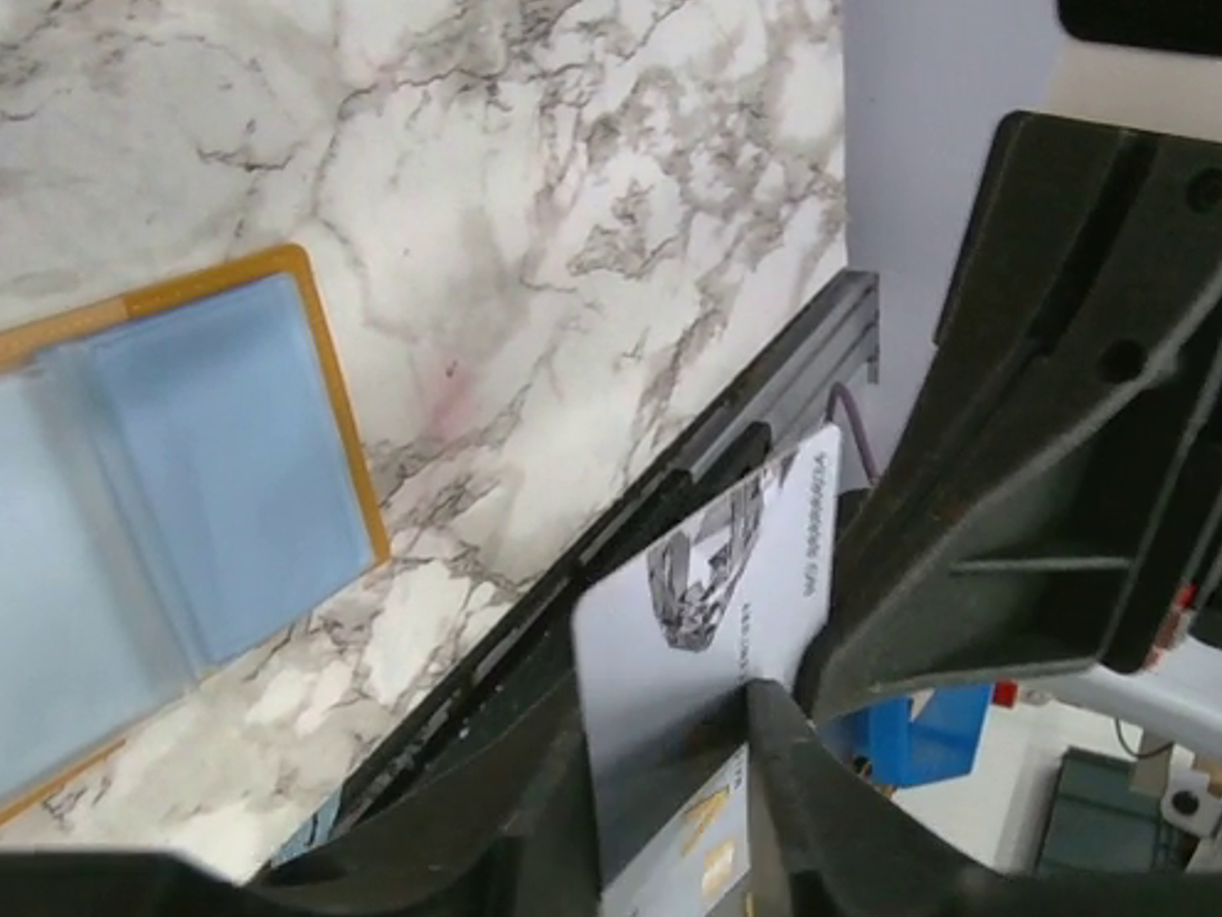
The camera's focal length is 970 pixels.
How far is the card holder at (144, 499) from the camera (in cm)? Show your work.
True span ≈ 9.2 cm
Edge pixels: (37, 349), (178, 696)
Span in pixels = √((178 - 37)² + (696 - 349)²) = 375 px
Depth = focal length · true span / span in pixels = 970 · 9.2 / 375 = 23.8 cm
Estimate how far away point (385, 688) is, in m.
0.345
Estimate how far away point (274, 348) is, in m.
0.262
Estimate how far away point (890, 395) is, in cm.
79.1
